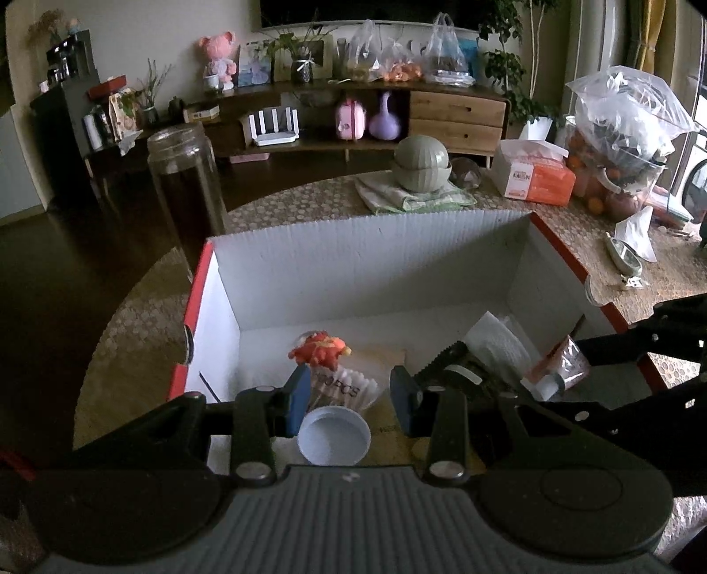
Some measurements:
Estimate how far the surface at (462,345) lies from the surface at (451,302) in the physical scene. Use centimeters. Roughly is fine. Approx. 10 cm.
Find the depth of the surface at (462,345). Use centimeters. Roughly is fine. Approx. 21 cm.
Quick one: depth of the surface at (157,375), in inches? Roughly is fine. Approx. 11 in.
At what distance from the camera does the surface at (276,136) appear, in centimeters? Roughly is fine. Approx. 161 cm.
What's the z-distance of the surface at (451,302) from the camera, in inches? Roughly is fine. Approx. 12 in.
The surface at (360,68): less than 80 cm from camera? No.
